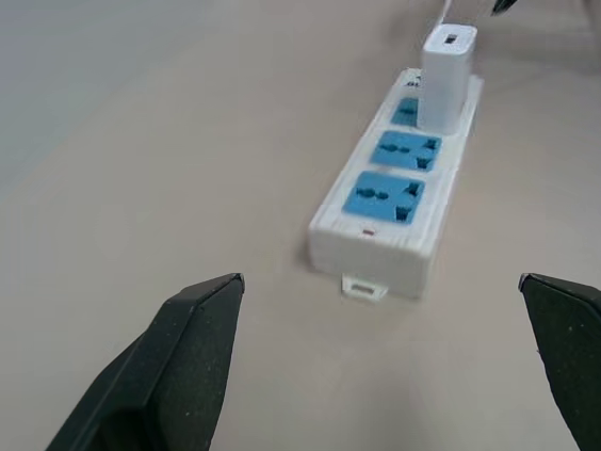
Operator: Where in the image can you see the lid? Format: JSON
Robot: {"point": null}
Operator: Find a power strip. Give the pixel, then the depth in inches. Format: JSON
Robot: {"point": [400, 203], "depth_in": 8}
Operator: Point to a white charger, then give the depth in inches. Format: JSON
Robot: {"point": [448, 67], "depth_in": 8}
